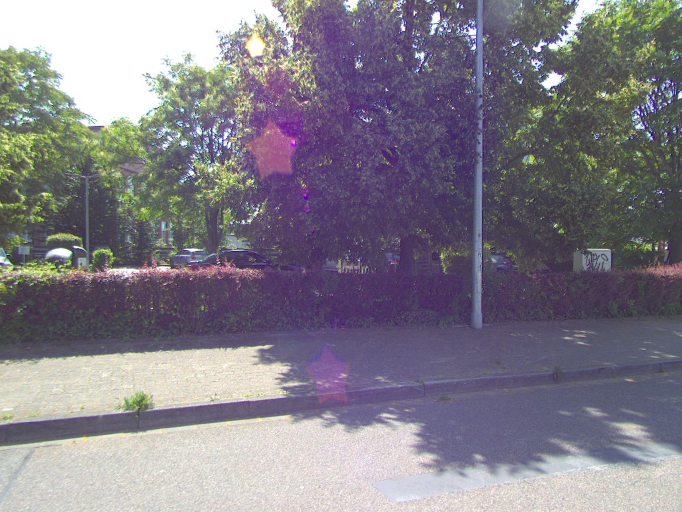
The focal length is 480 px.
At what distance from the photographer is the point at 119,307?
696cm

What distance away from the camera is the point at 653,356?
23.8ft

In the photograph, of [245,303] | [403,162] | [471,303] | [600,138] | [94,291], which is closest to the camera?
[94,291]

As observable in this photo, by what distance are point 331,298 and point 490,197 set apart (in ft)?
18.9

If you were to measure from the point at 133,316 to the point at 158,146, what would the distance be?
17.3 m

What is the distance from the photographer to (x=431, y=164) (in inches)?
349

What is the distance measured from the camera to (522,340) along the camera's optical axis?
817 centimetres

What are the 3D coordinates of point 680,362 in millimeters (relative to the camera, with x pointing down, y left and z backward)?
(1524, -5065, -7455)

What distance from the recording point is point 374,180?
846 centimetres

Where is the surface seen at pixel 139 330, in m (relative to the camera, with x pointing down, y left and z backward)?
(1.07, 3.04, -7.13)

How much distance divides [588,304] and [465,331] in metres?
4.33

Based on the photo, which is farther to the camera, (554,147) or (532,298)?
(554,147)

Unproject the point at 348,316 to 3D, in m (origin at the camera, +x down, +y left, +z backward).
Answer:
(1.04, -0.13, -8.57)

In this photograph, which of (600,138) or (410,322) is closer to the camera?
(410,322)

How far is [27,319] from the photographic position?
6.51m

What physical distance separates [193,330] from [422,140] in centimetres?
505

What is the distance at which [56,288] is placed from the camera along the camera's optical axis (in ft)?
21.8

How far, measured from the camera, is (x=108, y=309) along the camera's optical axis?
6.90m

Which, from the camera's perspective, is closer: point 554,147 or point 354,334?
point 354,334

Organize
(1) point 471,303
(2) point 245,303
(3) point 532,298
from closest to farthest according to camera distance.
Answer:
1. (2) point 245,303
2. (1) point 471,303
3. (3) point 532,298

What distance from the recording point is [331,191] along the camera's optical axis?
8309 millimetres

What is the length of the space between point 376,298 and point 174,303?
3522mm

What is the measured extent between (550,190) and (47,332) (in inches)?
378
